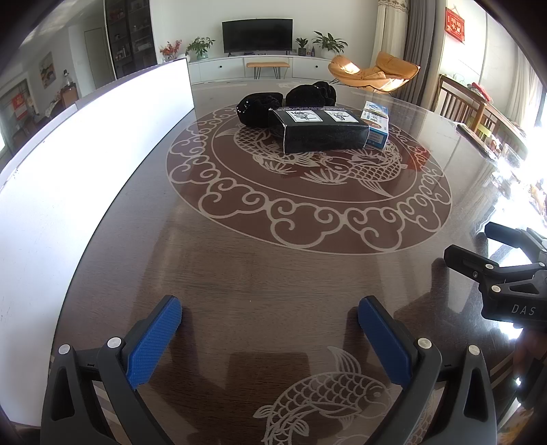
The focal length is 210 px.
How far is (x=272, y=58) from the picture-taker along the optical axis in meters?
1.815

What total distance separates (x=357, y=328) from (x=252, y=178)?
0.140 m

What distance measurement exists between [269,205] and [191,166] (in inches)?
3.79

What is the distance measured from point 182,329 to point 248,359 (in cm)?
4.1

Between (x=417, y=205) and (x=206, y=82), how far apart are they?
115.08 inches

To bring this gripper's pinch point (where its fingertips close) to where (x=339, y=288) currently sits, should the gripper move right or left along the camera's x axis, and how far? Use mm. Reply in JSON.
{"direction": "right", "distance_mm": 43}

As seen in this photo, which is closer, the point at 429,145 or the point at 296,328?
the point at 296,328

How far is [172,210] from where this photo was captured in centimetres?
15.6

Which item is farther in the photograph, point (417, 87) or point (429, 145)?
point (417, 87)

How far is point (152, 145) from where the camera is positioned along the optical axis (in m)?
0.217

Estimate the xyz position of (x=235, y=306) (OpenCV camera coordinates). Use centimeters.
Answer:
(-1.8, 3.8, 11.3)

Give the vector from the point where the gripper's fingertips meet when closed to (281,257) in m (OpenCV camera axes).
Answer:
(0.008, -0.023, 0.001)

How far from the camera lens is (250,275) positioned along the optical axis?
0.124 meters

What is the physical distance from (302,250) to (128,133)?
0.208 meters

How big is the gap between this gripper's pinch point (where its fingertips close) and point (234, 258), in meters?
0.030

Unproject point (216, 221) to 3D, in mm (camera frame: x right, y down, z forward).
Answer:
(-37, -12, 149)

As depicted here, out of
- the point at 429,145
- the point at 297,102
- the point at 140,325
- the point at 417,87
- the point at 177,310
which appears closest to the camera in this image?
the point at 140,325

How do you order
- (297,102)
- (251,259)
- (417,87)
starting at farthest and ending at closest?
(417,87)
(297,102)
(251,259)

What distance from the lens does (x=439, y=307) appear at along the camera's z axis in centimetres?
10.5

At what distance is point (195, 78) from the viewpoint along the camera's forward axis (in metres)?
2.048

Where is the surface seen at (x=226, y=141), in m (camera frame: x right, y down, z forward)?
(-0.047, -0.109, 0.218)

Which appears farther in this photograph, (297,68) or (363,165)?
(297,68)

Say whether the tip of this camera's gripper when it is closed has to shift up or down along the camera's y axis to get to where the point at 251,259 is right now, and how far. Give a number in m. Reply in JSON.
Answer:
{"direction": "up", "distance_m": 0.022}

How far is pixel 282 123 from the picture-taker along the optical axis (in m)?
0.176

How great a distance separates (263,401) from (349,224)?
0.420ft

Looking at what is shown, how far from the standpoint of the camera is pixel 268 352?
9.8 cm

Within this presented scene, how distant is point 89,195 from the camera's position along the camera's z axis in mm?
131
